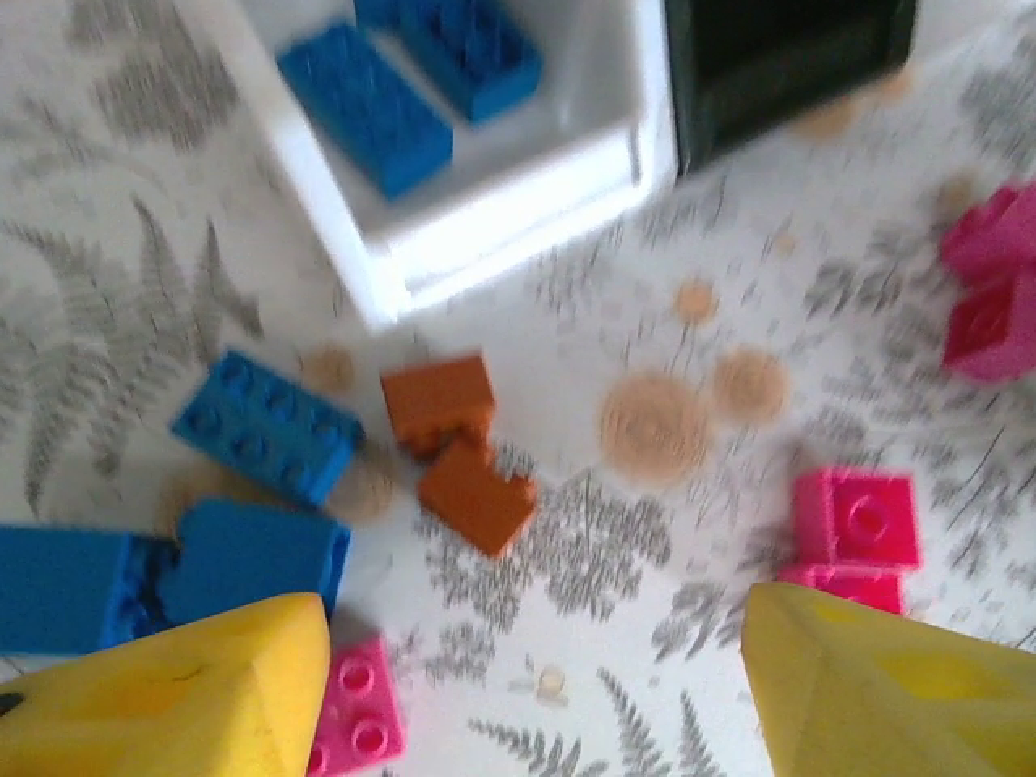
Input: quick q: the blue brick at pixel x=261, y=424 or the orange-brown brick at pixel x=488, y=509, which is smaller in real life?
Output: orange-brown brick
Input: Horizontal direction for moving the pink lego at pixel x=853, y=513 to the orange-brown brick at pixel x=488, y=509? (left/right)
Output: left
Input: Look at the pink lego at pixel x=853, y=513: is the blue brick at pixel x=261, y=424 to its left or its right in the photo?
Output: left
